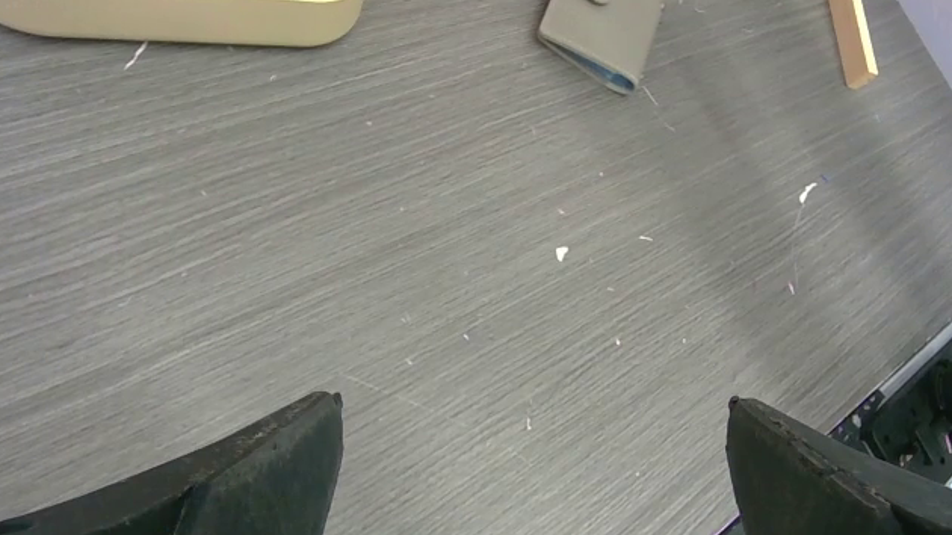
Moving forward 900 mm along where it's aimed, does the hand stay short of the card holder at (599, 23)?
no
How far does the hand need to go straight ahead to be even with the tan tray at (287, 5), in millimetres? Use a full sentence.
The approach-axis offset between the TCP and the tan tray is 243 mm.
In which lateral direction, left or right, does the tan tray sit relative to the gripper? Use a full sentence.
Relative to my fingers, the tan tray is on my left.
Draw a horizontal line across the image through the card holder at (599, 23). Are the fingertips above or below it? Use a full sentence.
The fingertips appear below the card holder at (599, 23) in the image.
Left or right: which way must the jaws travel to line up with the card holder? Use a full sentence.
To bring the tool in line with the card holder, nudge it right.
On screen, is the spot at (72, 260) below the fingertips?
No.
